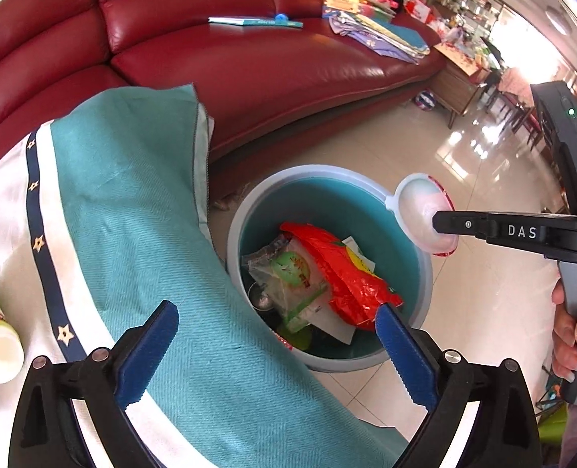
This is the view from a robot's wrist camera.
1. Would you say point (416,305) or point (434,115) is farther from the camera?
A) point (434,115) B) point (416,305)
A
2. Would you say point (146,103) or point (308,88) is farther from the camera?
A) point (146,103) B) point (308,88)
B
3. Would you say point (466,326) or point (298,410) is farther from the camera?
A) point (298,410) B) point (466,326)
B
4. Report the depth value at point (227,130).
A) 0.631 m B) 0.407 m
B
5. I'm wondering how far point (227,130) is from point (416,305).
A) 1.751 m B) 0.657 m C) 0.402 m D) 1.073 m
C
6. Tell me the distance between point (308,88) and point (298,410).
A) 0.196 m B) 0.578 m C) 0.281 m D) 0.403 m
B
